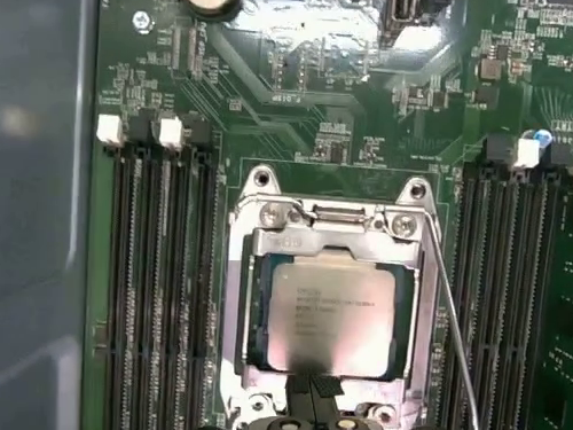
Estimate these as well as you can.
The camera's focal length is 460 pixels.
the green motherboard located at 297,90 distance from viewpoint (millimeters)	164
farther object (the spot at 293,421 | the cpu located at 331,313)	cpu located at 331,313
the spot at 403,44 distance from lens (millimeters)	163
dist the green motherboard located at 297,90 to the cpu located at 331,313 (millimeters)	81
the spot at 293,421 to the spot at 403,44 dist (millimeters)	130
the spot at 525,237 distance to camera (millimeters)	162
